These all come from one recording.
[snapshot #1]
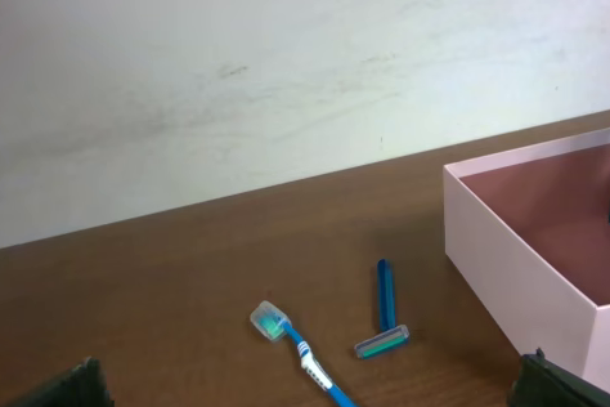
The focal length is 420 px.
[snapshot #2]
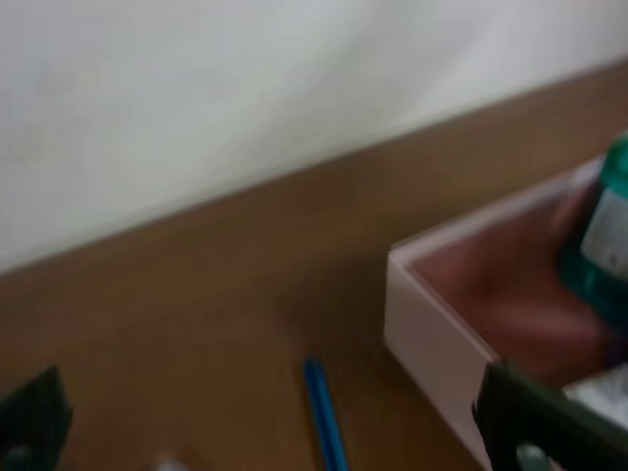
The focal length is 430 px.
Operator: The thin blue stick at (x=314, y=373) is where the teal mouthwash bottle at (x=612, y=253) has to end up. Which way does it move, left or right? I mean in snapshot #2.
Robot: Left
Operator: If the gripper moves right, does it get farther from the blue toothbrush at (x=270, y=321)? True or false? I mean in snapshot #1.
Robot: True
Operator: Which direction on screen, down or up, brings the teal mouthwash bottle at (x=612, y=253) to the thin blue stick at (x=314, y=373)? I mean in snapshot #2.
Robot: Down
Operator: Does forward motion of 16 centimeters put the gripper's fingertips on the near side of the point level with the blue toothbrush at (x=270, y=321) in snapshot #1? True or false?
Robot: True
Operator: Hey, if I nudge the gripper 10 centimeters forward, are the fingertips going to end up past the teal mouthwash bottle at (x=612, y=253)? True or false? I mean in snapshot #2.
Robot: False
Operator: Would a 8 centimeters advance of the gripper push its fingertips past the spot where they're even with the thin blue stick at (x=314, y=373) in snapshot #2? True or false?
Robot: False
